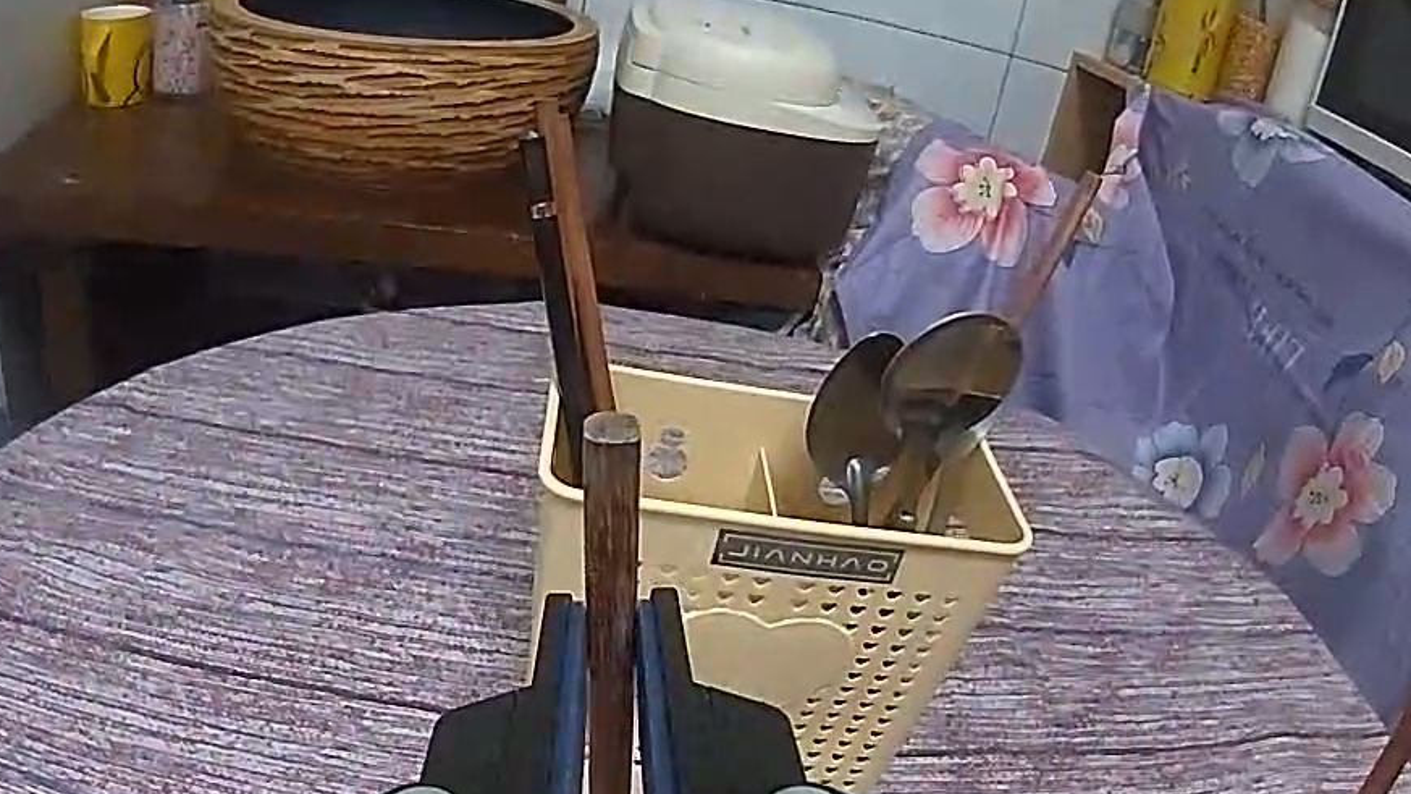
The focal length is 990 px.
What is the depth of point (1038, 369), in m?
0.864
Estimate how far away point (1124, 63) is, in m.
1.212
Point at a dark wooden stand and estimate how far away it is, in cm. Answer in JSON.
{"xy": [165, 170], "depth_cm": 83.7}
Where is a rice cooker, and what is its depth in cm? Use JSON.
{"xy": [739, 141], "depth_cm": 77.3}
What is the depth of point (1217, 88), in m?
1.068
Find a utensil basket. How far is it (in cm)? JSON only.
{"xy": [838, 623], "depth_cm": 27.9}
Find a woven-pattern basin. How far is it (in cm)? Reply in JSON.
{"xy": [370, 75], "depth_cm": 77.3}
